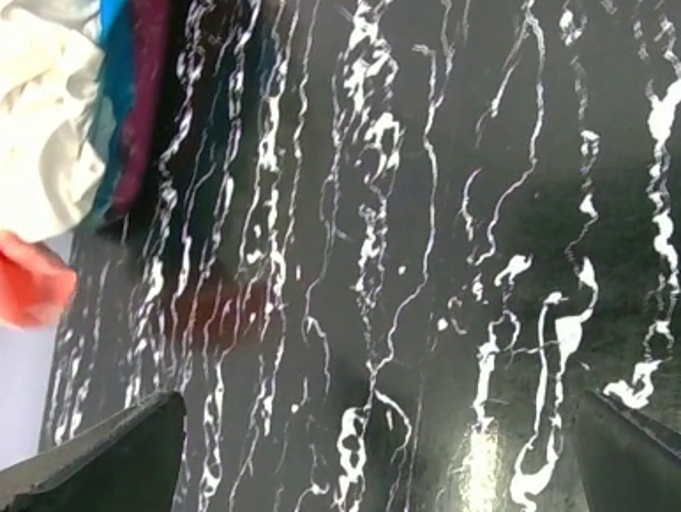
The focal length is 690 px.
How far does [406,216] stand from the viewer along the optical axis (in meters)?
0.423

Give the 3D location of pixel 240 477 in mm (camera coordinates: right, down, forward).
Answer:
(-72, 160, 493)

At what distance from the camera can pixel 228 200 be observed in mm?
588

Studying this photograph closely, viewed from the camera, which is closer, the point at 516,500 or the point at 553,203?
the point at 516,500

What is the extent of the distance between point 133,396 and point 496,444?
0.416 metres

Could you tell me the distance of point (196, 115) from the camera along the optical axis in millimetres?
666

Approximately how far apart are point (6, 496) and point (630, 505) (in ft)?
0.317

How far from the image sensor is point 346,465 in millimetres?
414

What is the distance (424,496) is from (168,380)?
30.9 centimetres

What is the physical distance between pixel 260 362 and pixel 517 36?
0.280 metres

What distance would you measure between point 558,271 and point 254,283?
263 mm

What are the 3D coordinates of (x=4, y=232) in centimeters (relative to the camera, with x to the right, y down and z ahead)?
(-29.8, -2.0, 63.4)

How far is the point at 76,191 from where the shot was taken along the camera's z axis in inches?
24.69

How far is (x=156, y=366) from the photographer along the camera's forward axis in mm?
624

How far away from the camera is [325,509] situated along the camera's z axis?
0.420 metres

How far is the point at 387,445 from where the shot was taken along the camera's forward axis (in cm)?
39.2

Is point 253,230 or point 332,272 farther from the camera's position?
point 253,230

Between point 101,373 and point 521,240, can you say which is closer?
point 521,240

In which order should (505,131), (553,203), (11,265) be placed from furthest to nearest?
(11,265), (505,131), (553,203)

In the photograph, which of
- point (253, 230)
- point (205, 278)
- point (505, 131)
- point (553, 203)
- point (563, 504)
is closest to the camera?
point (563, 504)

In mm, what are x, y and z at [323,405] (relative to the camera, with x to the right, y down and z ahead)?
(-11, 96, 442)

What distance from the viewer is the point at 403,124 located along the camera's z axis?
1.456 ft

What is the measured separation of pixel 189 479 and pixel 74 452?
0.468 meters
